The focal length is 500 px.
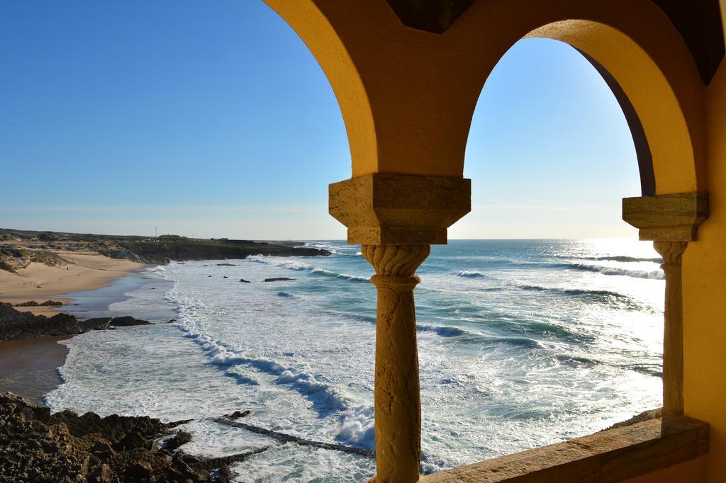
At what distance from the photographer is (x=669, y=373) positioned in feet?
12.5

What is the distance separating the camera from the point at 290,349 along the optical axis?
44.0 ft

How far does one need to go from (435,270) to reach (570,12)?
41816 millimetres

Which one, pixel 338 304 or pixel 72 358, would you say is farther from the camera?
pixel 338 304

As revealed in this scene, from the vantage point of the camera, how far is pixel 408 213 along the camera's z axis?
8.32ft

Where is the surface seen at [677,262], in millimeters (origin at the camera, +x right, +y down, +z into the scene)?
(2354, 157, 3750)

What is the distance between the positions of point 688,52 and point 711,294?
1.73 metres

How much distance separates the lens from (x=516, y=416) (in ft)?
29.6

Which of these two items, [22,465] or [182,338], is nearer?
[22,465]

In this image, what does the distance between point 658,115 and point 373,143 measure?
2462 millimetres

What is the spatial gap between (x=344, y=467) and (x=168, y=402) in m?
3.64

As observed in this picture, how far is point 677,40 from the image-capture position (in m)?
3.51

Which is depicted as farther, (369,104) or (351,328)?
(351,328)

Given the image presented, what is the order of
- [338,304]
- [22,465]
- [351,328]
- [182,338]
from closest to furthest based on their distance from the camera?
[22,465]
[182,338]
[351,328]
[338,304]

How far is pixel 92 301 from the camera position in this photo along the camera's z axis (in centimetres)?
2108

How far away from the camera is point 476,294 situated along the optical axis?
27125 millimetres

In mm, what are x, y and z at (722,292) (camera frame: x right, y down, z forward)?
(2475, 349, 3453)

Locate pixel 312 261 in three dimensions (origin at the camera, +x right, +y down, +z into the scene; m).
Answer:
(-5.65, 2.25, 55.84)

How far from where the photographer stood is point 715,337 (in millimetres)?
3506

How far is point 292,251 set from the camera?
2704 inches

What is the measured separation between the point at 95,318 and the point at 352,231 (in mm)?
16188

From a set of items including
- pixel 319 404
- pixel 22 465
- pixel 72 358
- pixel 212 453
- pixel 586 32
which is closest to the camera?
pixel 586 32

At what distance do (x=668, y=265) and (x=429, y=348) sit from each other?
36.2 ft
